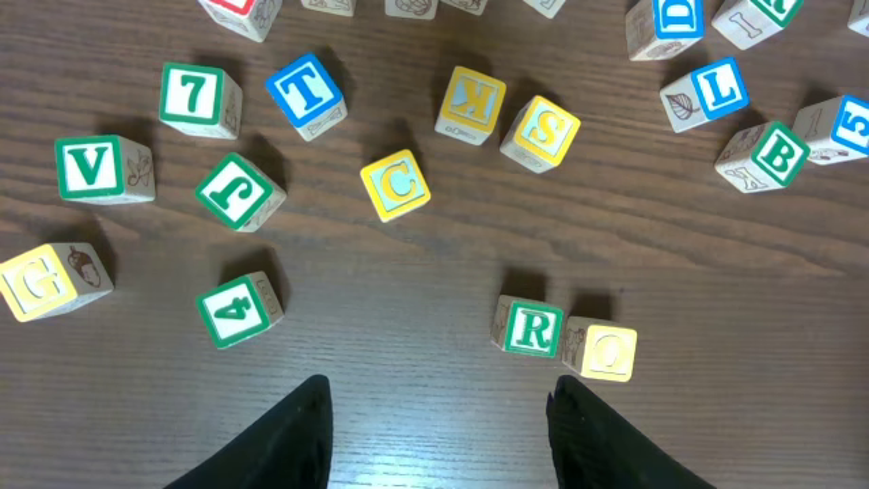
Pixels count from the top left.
**Pretend the robot grabs the yellow block at pixel [37, 290] and brings it to the yellow-faced cube at pixel [397, 188]. Does the gripper carry it left or right in the frame?
(A) left (B) right**
B

**If the robot picked up the yellow-faced cube at pixel [397, 188] and carried it over to the yellow block at pixel [37, 290], would it move up or down in the image?
(A) down (B) up**
A

**Which sideways direction, as seen in the image, moves the gripper away from the small wooden cube at pixel [103, 162]?
(A) right (B) left**
A

**To drag the yellow block at pixel [37, 290] across to the small wooden cube at pixel [103, 162], does it go up or down in the image?
(A) up (B) down**
A

